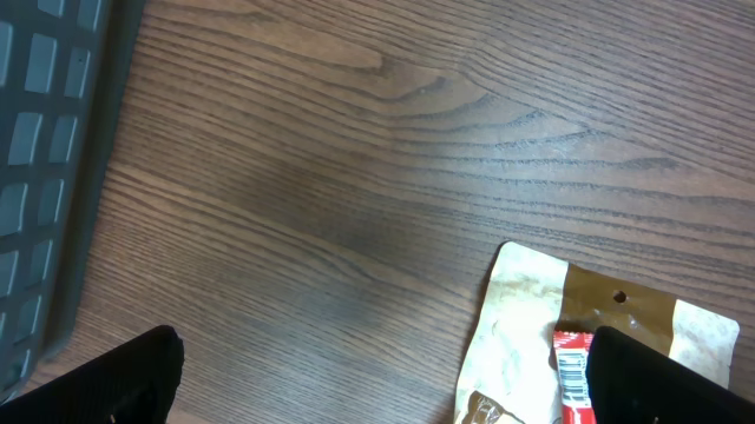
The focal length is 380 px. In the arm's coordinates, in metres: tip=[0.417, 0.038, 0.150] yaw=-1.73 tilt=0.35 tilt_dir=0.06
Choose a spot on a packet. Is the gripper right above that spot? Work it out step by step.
Packet: at (549, 296)
Spot straight below the gripper: (397, 237)
Error right in the image ≈ 0.098 m
Error up in the image ≈ -0.035 m
Image right, in the arm's axes = (cos(yaw), sin(yaw)) = (cos(-1.73), sin(-1.73)) = (-0.159, -0.987)
Image up, in the arm's axes = (-sin(yaw), cos(yaw)) = (0.987, -0.159)
Move = error right × image right + error up × image up = 0.098 × (-0.159, -0.987) + (-0.035) × (0.987, -0.159) = (-0.050, -0.091) m
Goal = tip + move = (0.417, 0.038) + (-0.050, -0.091) = (0.367, -0.053) m
Distance to move = √((-0.050)² + (-0.091)²) = 0.104 m
Lined up (within 0.02 m)? 0.104 ≥ 0.02, so no
